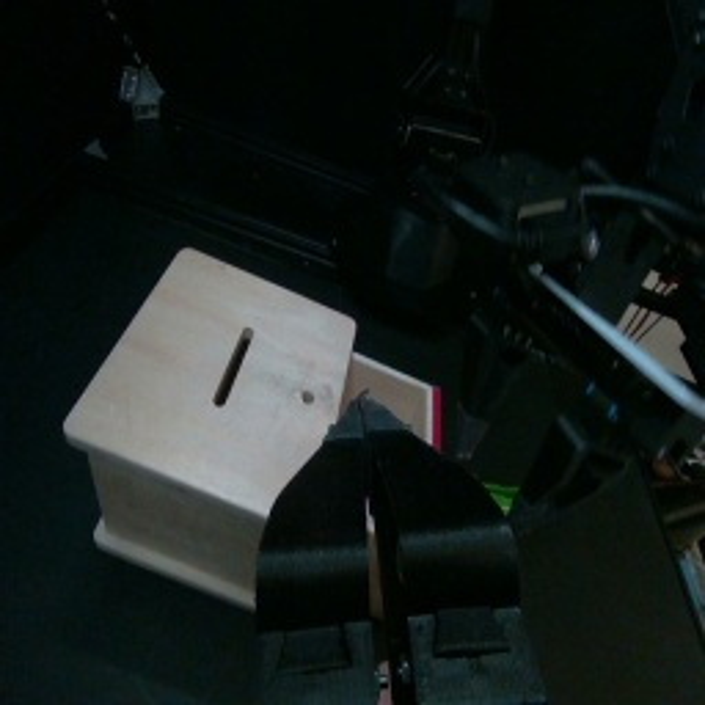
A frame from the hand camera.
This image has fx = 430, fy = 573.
Tell me the distance from the camera to the spot at pixel x=464, y=637. Tell me briefly.
It's 73 millimeters away.
What's the camera's distance to the spot at pixel x=486, y=618? Tell me briefly.
Roughly 73 millimeters from the viewpoint.
how far the spot at pixel x=453, y=607 from the spot at pixel x=296, y=629
Tell me briefly.
Close to 27 millimeters.
Where along the depth axis is the spot at pixel x=453, y=607, counting from the camera? Tell me briefly.
Maybe 73 millimeters.
Find the depth of the spot at pixel x=296, y=629. Tell me briefly.
Its depth is about 71 millimeters.
